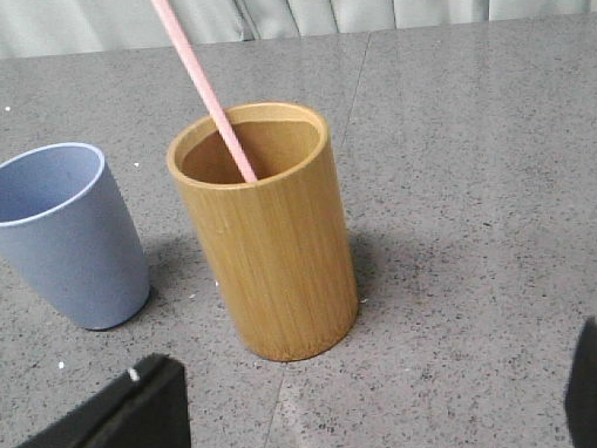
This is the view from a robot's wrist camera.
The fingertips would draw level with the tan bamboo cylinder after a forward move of 0.165 metres.
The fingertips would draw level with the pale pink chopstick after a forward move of 0.215 metres.
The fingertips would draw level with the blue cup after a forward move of 0.201 metres.
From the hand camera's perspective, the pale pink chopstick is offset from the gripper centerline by 0.051 metres up.
